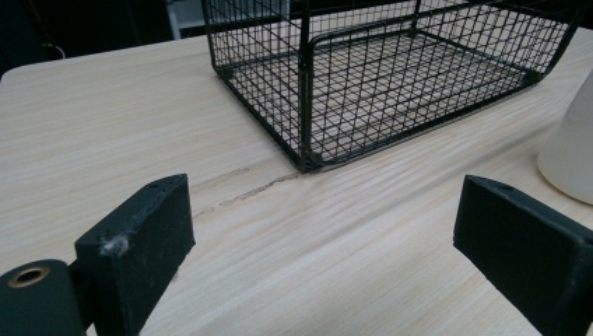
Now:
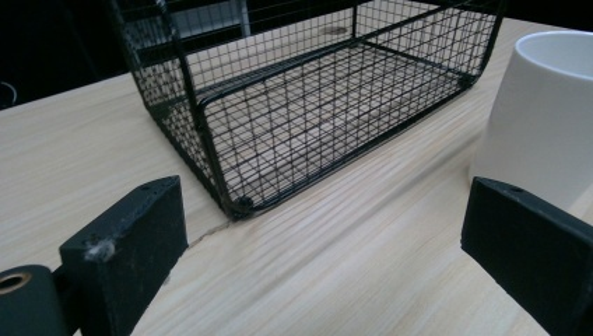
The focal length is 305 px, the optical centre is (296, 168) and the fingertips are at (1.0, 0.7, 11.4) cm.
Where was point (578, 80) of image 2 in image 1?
out of view
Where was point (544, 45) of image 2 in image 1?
out of view
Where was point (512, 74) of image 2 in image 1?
out of view
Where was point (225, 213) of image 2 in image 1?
[296, 164]
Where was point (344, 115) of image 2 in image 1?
[407, 93]
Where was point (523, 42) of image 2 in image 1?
out of view
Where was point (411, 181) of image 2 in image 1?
[477, 160]
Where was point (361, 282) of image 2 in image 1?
[430, 239]
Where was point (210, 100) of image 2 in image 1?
[321, 38]
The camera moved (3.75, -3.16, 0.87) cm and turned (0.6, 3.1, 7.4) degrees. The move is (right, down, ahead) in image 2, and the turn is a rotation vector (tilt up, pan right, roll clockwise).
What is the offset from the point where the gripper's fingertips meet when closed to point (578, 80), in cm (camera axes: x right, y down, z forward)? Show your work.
Match in image 1: out of view, so can't triangulate
Depth ≈ 14.1 cm
Right of the camera ≈ 13.2 cm
Down from the camera ≈ -4.1 cm
From the fingertips = (right, down, depth) - fingertips = (13.2, -4.1, 14.1) - (1.0, 0.7, 11.4) = (12.2, -4.8, 2.7) cm
Would closing now pinch that exact spot? no
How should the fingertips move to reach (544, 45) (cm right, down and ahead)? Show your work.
Match in image 1: out of view, so can't triangulate
Depth ≈ 18.7 cm
Right of the camera ≈ 15.4 cm
Down from the camera ≈ -7.6 cm
From the fingertips = (right, down, depth) - fingertips = (15.4, -7.6, 18.7) - (1.0, 0.7, 11.4) = (14.4, -8.3, 7.3) cm
Would closing now pinch that exact spot? no
